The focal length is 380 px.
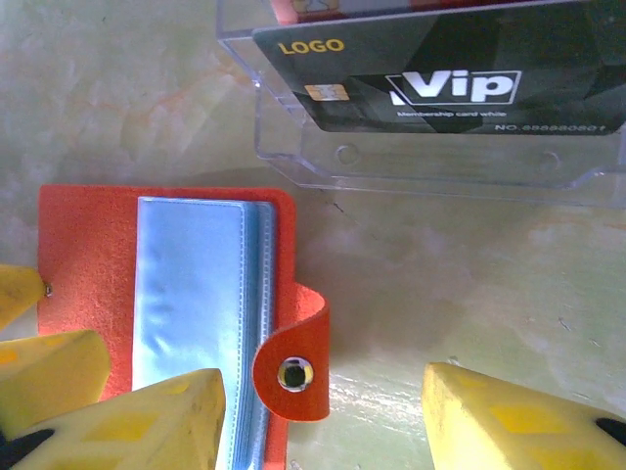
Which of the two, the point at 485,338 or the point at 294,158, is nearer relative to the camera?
the point at 485,338

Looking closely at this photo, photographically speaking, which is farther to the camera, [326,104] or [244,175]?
[244,175]

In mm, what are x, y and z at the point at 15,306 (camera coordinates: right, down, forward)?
(-142, 34, 177)

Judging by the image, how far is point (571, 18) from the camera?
2.61 inches

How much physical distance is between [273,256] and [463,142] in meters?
0.073

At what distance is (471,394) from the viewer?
2.88 inches

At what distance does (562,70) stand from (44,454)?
4.66 inches

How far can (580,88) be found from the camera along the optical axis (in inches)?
3.33

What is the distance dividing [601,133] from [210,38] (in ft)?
0.461

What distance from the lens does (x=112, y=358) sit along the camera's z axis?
0.169m

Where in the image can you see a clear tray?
(440,169)

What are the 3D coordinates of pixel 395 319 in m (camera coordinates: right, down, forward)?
(0.027, 0.029, 0.130)

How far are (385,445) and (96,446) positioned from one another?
102 mm

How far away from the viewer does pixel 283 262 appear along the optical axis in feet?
0.445

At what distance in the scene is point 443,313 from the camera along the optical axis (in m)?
0.125

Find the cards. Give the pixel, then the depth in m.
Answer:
(430, 88), 0.095 m

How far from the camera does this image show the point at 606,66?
0.250 ft

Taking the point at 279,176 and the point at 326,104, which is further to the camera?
the point at 279,176

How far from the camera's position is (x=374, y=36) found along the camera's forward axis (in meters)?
0.079
